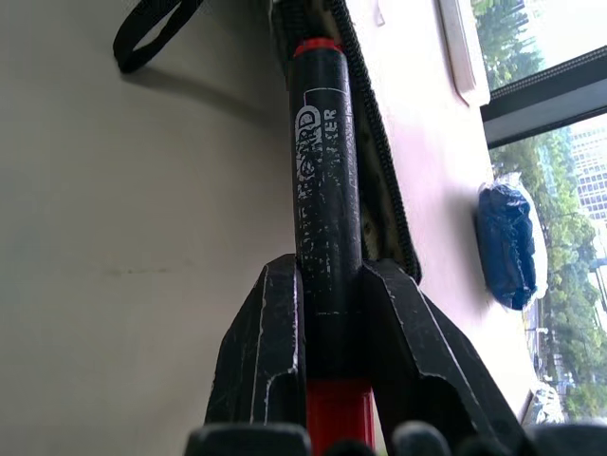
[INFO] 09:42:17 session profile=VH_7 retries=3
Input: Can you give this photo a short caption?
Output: A black gripper holds a worn marker above a pale surface beside a sunny window.
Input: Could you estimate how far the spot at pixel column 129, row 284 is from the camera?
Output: 11.1 cm.
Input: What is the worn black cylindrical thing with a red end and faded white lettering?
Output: A marker
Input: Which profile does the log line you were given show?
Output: VH_7
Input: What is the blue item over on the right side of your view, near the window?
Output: A blue plastic-wrapped package
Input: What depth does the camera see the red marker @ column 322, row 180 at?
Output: 9.5 cm.
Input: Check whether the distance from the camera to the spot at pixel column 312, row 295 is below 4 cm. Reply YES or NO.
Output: NO.
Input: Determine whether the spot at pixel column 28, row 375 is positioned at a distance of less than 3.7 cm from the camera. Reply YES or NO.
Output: NO.
